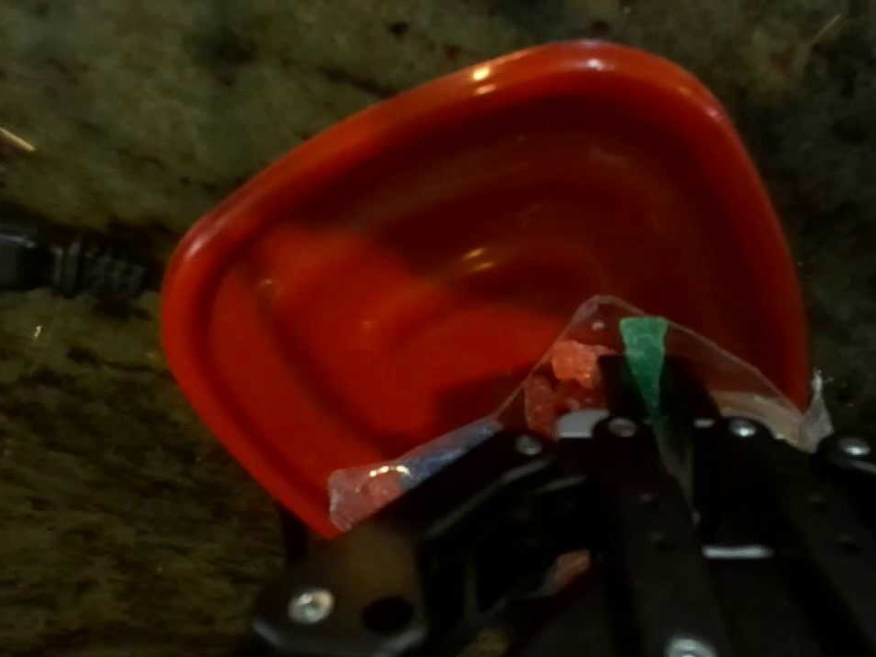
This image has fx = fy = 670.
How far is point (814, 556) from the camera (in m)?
0.086
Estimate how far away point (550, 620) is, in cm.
8.4
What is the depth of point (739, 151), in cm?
14.8
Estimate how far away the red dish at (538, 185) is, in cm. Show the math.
Actual size: about 14.9 cm
Edge pixels: (169, 362), (768, 200)
Apparent size = sqrt((768 - 169)^2 + (362 - 200)^2) = 621 px
Distance = focal length * actual size / apparent size = 670 * 14.9 / 621 = 16.1 cm
